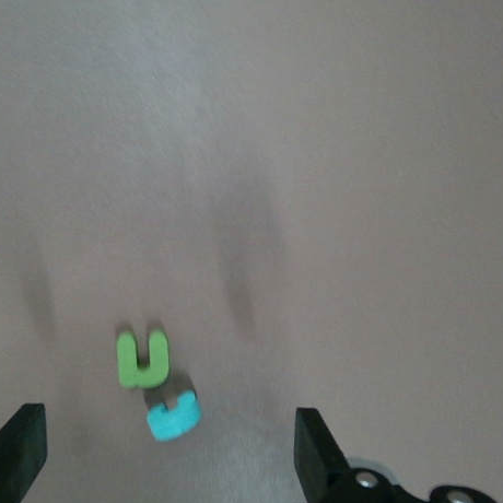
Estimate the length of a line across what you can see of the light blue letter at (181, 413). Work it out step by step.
Physical size ≈ 2.4 cm
Endpoints: (150, 429), (200, 404)
Size in pixels = √((200 - 150)² + (429 - 404)²) = 56 px
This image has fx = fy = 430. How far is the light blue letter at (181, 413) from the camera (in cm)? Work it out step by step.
Distance from the camera = focal length × physical size / size in pixels = 430 × 2.4 / 56 = 18.4 cm
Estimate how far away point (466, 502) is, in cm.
9.3
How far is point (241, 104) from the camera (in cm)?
19.4
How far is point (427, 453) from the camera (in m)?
0.21
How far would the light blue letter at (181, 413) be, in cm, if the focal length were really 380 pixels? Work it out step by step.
Distance from the camera = focal length × physical size / size in pixels = 380 × 2.4 / 56 = 16.3 cm
